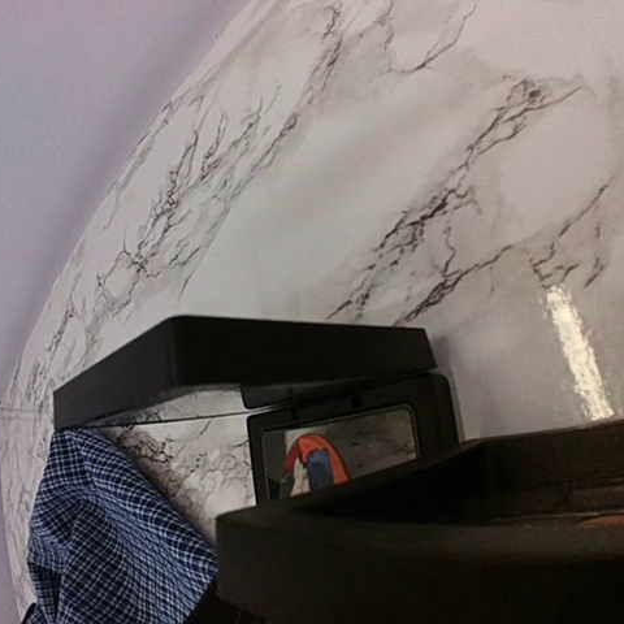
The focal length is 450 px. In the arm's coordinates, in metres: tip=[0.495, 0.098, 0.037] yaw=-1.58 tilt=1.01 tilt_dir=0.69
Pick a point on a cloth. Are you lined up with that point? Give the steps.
Cloth: pixel (89, 558)
Where the gripper would land, going straight down: (380, 515)
Error right in the picture ≈ -0.184 m
Error up in the picture ≈ -0.059 m
Picture right, in the arm's axes = (cos(yaw), sin(yaw)) = (cos(-1.58), sin(-1.58)) = (-0.009, -1.000)
Picture up, in the arm's axes = (-sin(yaw), cos(yaw)) = (1.000, -0.009)
Move = error right * picture right + error up * picture up = -0.184 * (-0.009, -1.000) + (-0.059) * (1.000, -0.009) = (-0.057, 0.185) m
New position = tip + move = (0.495, 0.098) + (-0.057, 0.185) = (0.438, 0.283) m
Length of the move = sqrt((-0.057)^2 + 0.185^2) = 0.194 m
Lined up (within 0.02 m)? 0.194 >= 0.02, so no
